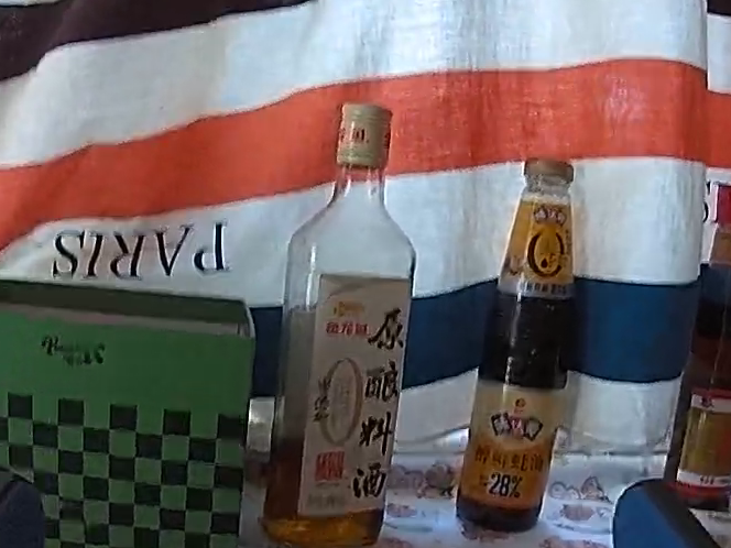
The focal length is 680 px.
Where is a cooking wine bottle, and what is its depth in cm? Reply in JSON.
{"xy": [348, 271], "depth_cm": 36.8}
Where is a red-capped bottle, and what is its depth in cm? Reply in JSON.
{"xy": [715, 411], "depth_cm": 44.8}
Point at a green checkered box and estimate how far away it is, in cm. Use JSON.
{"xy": [104, 395], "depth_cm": 31.3}
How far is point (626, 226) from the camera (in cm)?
39.4
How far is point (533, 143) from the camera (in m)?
0.440
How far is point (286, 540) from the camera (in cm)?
38.0
